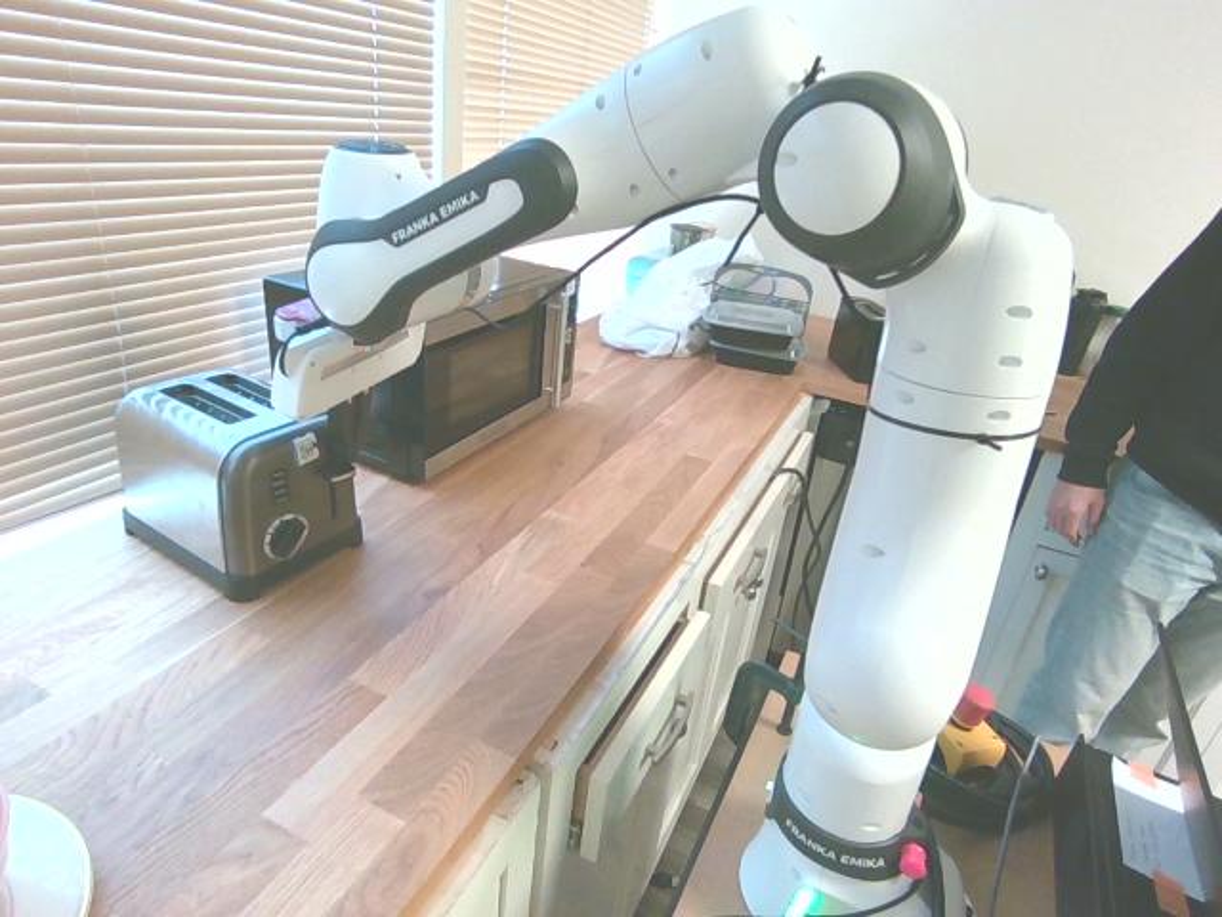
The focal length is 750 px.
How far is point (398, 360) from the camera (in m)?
0.845
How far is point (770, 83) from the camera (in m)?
0.466
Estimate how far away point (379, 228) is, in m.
0.573
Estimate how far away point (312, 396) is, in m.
0.730
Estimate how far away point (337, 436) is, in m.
0.838
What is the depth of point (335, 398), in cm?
76.6
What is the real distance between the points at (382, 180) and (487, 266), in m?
0.115
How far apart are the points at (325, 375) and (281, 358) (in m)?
0.050
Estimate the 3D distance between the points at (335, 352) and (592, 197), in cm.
33.4
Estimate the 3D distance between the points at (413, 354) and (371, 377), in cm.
7.4
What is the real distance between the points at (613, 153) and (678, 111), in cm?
5.5
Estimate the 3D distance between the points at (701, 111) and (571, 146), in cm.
9.4
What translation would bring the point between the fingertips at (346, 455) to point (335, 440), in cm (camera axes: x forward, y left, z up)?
-2.2, 0.5, 1.7
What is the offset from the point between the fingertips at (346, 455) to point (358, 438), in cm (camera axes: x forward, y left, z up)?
-1.4, -1.8, 1.9
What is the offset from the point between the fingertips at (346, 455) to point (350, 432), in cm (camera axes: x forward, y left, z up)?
-3.3, -1.6, 2.5
